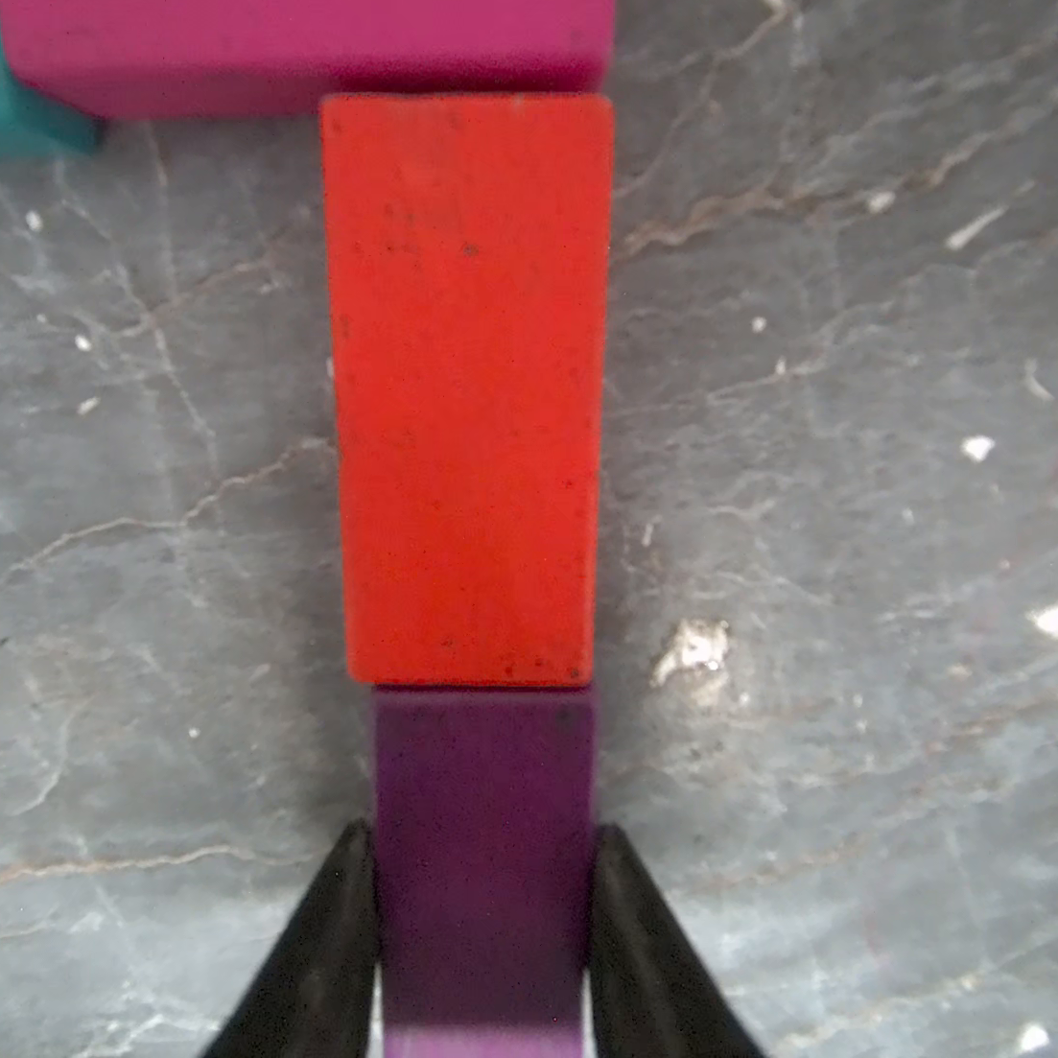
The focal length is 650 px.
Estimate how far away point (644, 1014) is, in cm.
6.3
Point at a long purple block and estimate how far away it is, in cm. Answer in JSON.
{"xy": [482, 820], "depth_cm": 8.0}
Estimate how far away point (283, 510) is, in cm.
8.9
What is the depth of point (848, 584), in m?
0.090
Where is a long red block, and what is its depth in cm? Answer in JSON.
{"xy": [502, 472], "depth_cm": 7.1}
